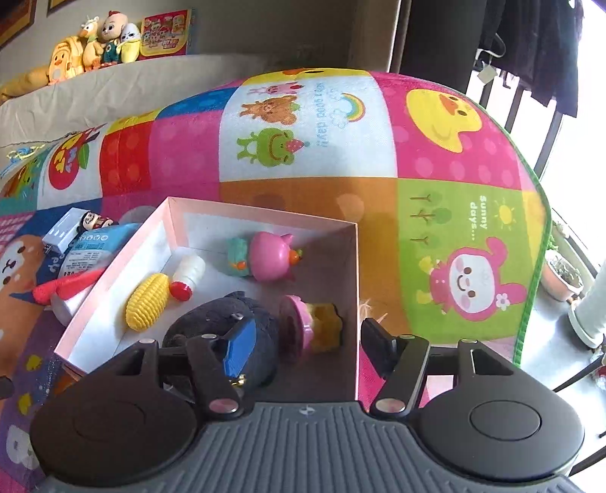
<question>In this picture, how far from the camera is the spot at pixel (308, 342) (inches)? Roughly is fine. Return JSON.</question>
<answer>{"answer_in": 8}</answer>
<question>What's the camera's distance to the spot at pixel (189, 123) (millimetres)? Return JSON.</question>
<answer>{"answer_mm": 302}</answer>
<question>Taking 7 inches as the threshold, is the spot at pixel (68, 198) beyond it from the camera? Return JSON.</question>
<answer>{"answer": true}</answer>
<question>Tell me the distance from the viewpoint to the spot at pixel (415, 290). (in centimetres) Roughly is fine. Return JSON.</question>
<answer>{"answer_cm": 30}</answer>
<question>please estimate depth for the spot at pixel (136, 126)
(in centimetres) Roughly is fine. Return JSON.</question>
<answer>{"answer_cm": 31}</answer>
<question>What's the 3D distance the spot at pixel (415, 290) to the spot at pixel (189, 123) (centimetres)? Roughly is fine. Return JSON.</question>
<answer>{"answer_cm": 33}</answer>
